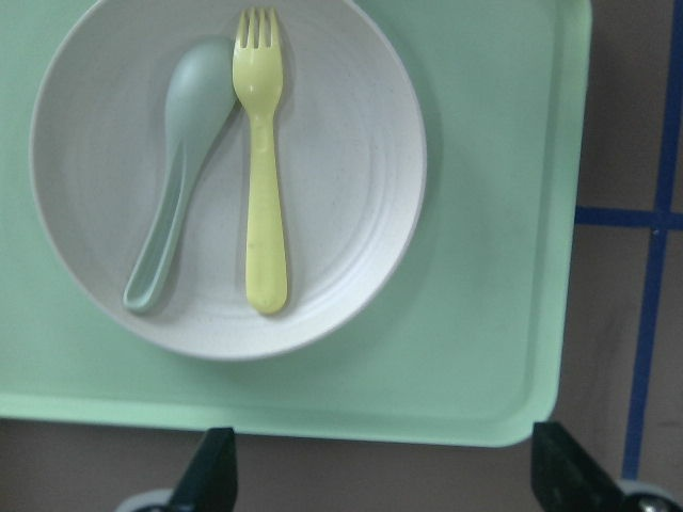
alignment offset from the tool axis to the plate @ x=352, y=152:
0.8 cm to the left and 10.3 cm up
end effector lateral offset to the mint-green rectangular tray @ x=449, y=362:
4.7 cm to the right
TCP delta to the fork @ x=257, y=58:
5.8 cm to the left, 15.0 cm up and 11.2 cm forward
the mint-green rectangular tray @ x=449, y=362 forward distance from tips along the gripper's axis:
12.2 cm
